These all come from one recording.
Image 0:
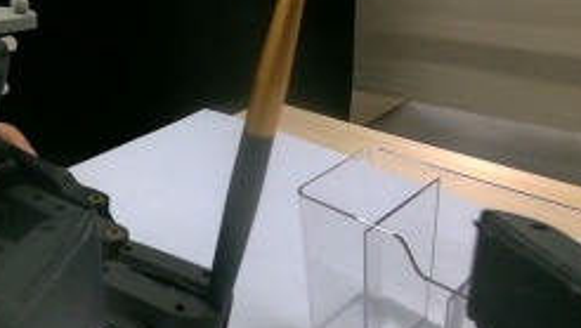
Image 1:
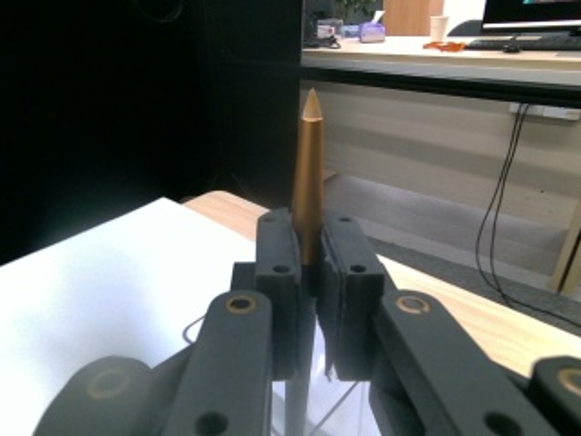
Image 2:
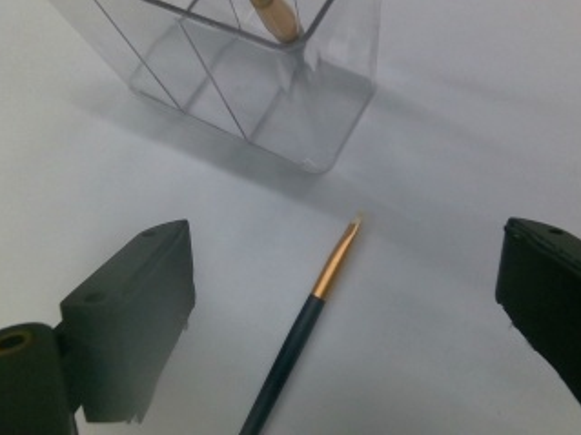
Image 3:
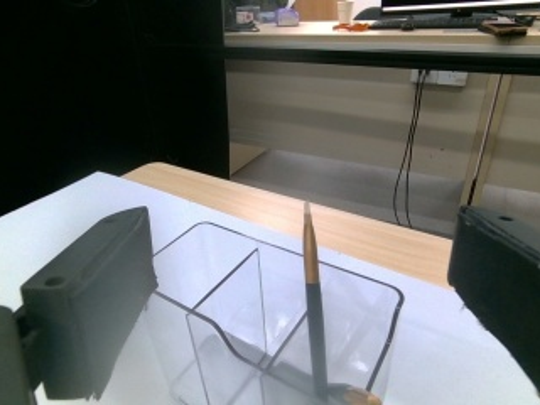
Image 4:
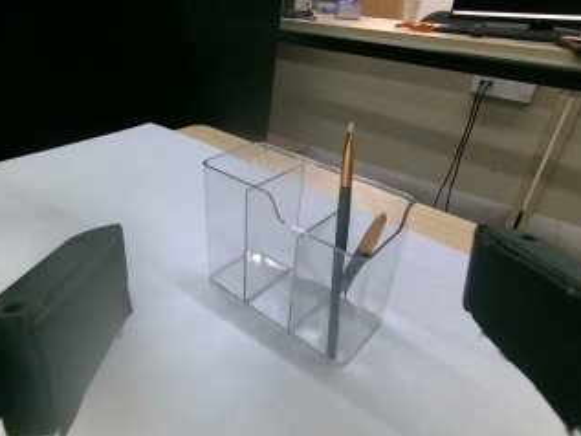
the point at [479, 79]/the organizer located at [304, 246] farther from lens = The point at [479, 79].
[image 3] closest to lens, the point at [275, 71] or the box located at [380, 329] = The box located at [380, 329].
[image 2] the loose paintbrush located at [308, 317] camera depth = 0.161 m.
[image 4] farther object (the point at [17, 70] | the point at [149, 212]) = The point at [17, 70].
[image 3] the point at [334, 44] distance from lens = 1.094 m.
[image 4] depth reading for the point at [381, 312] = 0.274 m.
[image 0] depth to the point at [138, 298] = 0.133 m.
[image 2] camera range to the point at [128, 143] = 0.207 m.
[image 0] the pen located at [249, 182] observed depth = 0.118 m.
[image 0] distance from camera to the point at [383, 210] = 0.286 m.
